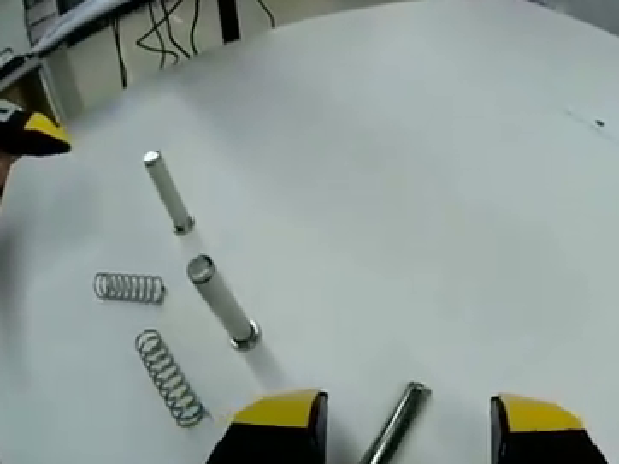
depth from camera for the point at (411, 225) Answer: The camera is 0.212 m from the point at (411, 225).
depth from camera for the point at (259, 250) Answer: The camera is 0.216 m from the point at (259, 250).
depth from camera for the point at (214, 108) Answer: The camera is 0.356 m from the point at (214, 108).
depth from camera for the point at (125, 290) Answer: The camera is 0.205 m from the point at (125, 290).
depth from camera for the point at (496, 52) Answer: The camera is 0.409 m from the point at (496, 52).
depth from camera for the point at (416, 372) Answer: The camera is 0.151 m from the point at (416, 372).
